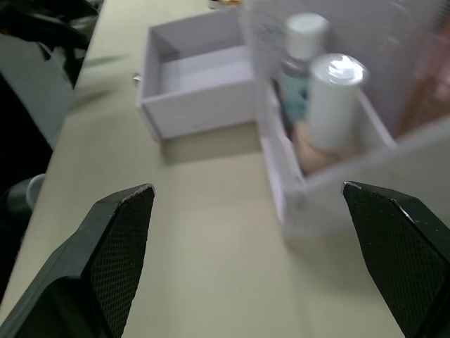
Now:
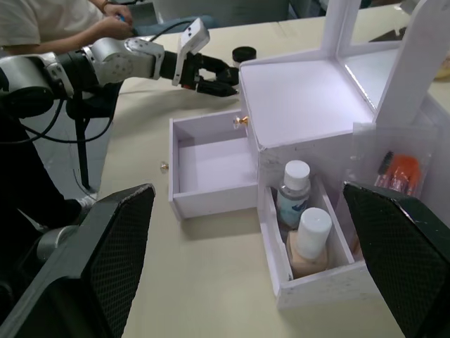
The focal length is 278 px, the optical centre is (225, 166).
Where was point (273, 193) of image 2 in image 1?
[274, 85]
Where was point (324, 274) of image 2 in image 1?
[352, 164]
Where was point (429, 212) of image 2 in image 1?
on the gripper
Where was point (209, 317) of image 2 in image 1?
[192, 251]
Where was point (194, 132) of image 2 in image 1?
[179, 43]
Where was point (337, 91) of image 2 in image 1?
out of view
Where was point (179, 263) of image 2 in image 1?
[156, 190]
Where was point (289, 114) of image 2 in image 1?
out of view
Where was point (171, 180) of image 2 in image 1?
[143, 86]
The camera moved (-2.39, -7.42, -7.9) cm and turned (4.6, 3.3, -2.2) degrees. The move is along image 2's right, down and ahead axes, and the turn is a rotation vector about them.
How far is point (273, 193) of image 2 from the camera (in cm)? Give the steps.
Match in image 1: (274, 85)
Lens distortion: small
Without the rotation = (274, 85) rotated by (-4.6, -3.3, 2.2) degrees = (259, 111)
Parallax in y = 111 − 193 = -82 px
Pixels from centre = 111 − 166 = -55 px
Depth = (focal length × move down − pixels from centre × move ahead) ÷ parallax = (278 × (-7.42) − (-55) × (-7.9)) ÷ (-82) = (-2062.76 − 434.5) ÷ (-82) = -2497.26 ÷ (-82) = 30.5 cm
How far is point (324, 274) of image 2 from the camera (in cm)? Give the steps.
Match in image 1: (352, 164)
Lens distortion: small
Without the rotation = (352, 164) rotated by (-4.6, -3.3, 2.2) degrees = (333, 191)
Parallax in y = 191 − 274 = -83 px
Pixels from centre = 191 − 166 = 25 px
Depth = (focal length × move down − pixels from centre × move ahead) ÷ parallax = (278 × (-7.42) − 25 × (-7.9)) ÷ (-83) = (-2062.76 − (-197.5)) ÷ (-83) = -1865.26 ÷ (-83) = 22.5 cm
